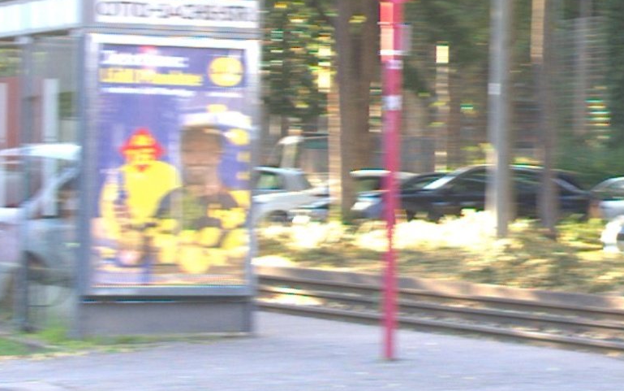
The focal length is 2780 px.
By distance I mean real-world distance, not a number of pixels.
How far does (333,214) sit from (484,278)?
436 inches

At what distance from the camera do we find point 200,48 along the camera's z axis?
66.4 feet

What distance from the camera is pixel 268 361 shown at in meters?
18.5

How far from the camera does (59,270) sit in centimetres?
2153

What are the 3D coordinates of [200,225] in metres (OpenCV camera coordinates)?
(-0.81, 0.21, 20.27)

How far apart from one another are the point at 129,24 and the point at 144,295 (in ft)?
6.37

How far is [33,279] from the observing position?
22809mm

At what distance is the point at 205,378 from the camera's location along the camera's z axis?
57.5ft

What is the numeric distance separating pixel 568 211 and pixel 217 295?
15179 mm

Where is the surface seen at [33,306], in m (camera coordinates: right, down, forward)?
(-2.27, 0.90, 22.76)

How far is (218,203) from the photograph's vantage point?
20317 millimetres

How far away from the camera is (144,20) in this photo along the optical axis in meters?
20.1

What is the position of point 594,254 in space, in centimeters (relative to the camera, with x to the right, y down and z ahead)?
(342, 70, 3357)

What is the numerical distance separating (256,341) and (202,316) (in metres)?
0.47

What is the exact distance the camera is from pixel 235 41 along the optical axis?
66.8 feet

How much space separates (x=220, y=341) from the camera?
20.2 metres
